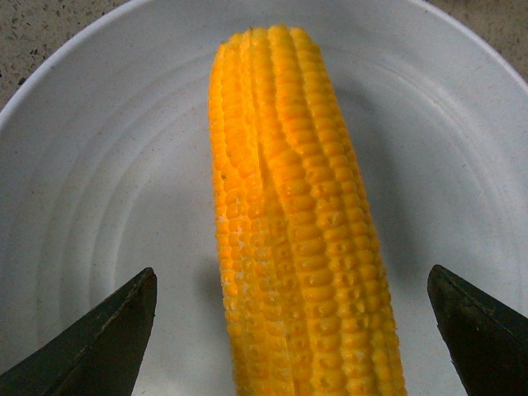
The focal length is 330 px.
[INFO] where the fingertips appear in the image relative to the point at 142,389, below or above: Above.
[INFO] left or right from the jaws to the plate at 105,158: Left.
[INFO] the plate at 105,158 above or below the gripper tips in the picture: Above.
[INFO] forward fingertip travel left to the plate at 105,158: 0.030 metres.
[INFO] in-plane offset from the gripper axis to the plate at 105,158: Left 0.063 metres / up 0.026 metres.
